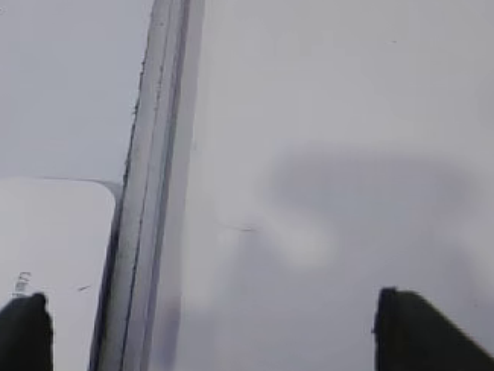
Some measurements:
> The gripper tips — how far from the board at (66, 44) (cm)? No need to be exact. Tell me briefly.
34 centimeters in a straight line.
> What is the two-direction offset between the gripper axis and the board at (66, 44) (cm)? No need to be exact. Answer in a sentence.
Shift 8 centimeters to the left and 3 centimeters down.
